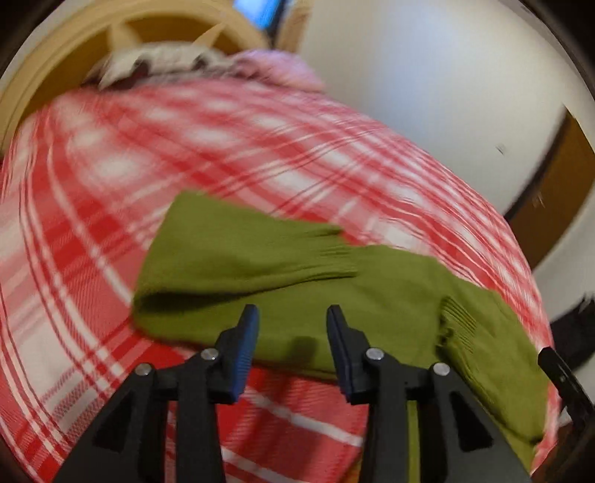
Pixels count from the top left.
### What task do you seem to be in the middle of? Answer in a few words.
Folding a garment

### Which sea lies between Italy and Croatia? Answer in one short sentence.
The Adriatic Sea lies between Italy and Croatia.

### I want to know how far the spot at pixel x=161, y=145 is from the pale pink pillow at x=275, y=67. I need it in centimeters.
97.1 centimetres.

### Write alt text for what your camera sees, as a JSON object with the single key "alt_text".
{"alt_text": "Two black gripper jaws over an olive-green garment lying on a bed with a red-and-white plaid cover"}

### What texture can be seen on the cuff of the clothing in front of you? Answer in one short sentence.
The cuff has a ribbed texture.

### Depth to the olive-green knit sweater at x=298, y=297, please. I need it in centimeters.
16.4 centimetres.

